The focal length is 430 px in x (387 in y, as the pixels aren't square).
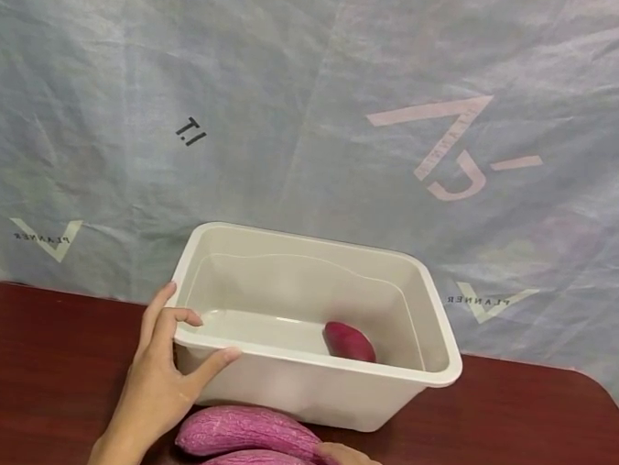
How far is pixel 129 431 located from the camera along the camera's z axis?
0.349m

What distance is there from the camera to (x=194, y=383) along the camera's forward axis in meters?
0.388

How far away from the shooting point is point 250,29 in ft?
1.301

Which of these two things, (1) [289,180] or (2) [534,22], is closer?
(2) [534,22]

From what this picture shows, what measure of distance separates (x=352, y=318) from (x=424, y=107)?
378mm

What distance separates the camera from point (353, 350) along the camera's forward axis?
62.8cm

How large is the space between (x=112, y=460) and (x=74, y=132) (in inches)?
14.26

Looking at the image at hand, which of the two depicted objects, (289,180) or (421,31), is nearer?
(421,31)

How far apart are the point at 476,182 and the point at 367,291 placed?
0.752ft

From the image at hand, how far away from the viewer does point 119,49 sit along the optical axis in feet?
1.339

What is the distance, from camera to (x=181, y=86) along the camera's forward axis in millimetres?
454

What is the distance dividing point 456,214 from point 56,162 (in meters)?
0.488

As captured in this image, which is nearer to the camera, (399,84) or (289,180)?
(399,84)

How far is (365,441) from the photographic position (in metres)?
0.563

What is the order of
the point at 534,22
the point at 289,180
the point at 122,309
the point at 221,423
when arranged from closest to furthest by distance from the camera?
the point at 534,22, the point at 221,423, the point at 289,180, the point at 122,309

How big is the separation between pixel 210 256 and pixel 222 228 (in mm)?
59

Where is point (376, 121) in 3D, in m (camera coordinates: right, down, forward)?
(0.068, -0.128, 0.462)

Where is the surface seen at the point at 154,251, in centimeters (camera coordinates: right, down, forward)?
(-22.2, 3.1, 59.9)

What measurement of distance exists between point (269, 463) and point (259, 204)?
329 millimetres

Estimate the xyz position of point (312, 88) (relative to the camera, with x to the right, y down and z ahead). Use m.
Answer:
(0.002, -0.157, 0.431)

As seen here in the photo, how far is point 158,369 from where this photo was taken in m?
0.382

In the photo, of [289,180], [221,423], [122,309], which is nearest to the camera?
[221,423]

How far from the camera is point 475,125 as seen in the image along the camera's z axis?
1.514ft
